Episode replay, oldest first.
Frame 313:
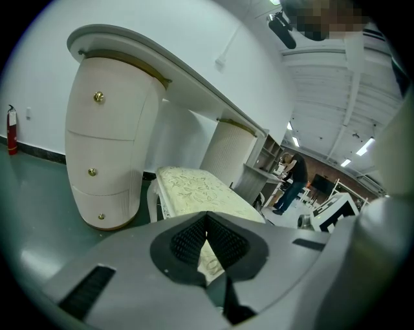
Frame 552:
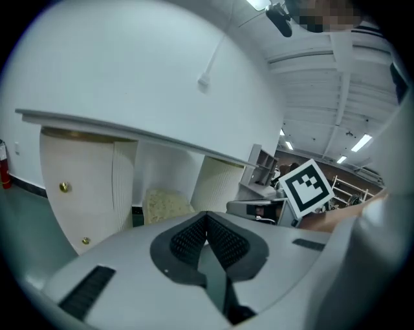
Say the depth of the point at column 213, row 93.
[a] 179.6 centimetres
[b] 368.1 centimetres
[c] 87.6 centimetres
[c] 87.6 centimetres
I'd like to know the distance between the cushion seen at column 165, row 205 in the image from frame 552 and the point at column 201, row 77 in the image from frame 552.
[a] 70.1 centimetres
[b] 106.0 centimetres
[b] 106.0 centimetres
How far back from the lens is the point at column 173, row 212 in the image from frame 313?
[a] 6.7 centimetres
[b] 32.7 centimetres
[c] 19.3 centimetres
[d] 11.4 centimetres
[c] 19.3 centimetres
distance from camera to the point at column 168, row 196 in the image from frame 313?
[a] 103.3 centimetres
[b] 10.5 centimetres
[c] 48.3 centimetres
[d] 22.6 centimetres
[d] 22.6 centimetres
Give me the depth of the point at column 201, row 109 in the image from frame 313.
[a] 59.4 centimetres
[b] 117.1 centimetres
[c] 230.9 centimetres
[a] 59.4 centimetres
